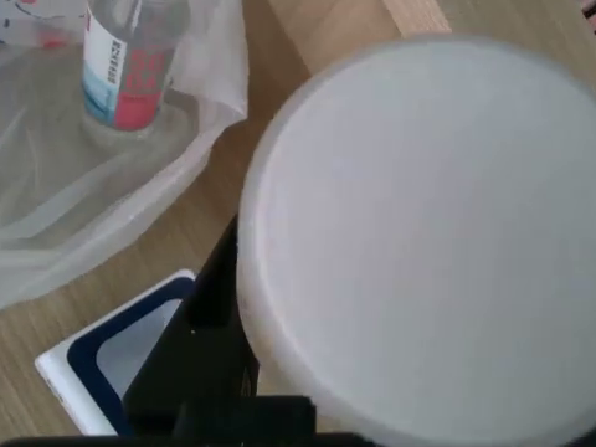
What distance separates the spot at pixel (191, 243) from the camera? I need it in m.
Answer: 0.374 meters.
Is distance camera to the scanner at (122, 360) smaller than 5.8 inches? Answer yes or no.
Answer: No.
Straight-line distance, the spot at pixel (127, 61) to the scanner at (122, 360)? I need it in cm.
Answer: 18.9 centimeters.
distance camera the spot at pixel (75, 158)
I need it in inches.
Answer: 13.7 inches.
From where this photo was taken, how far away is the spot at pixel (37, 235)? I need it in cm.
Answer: 31.8 centimeters.
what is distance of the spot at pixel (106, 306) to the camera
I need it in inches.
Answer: 12.9 inches.
